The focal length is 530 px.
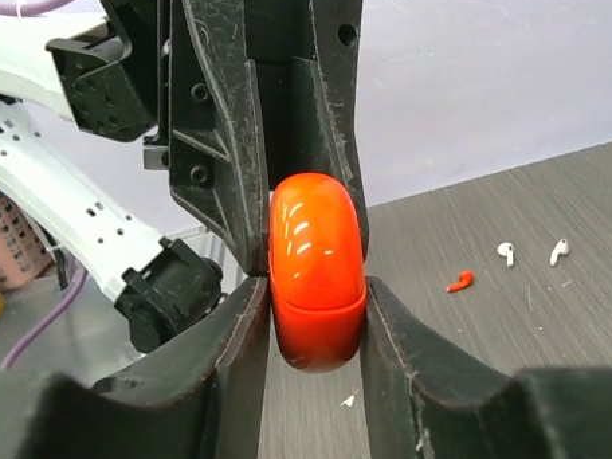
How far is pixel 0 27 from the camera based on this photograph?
34.5 centimetres

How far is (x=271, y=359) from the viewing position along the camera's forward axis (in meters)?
0.548

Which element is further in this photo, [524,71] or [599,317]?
[524,71]

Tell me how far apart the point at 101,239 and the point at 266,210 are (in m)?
0.357

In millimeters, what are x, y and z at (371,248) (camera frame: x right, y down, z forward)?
(81, 24, 654)

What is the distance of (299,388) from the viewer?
0.506 meters

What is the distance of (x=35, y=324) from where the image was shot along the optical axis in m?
0.733

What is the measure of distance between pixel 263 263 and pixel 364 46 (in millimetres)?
595

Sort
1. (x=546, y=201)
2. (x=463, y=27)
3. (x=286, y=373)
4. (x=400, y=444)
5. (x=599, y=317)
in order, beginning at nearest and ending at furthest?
(x=400, y=444) < (x=599, y=317) < (x=286, y=373) < (x=546, y=201) < (x=463, y=27)

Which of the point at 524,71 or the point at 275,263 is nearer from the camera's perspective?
the point at 275,263

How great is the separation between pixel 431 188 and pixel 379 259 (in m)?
0.212

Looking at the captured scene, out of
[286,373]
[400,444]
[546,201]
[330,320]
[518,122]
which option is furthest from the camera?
[518,122]

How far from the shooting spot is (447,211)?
26.50 inches

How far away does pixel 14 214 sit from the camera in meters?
0.791

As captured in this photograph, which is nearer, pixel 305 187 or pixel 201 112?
pixel 305 187

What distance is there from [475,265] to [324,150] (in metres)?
0.458

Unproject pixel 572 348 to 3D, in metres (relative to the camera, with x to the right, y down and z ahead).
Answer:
(0.233, 0.104, 0.451)

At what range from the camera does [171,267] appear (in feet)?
1.557

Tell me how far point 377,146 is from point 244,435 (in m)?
0.685

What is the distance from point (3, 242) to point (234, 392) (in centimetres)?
82.3

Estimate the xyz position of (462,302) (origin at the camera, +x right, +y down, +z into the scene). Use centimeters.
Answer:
(16.0, 7.5, 53.4)

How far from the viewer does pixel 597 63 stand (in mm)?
700

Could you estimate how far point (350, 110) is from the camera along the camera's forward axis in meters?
0.165
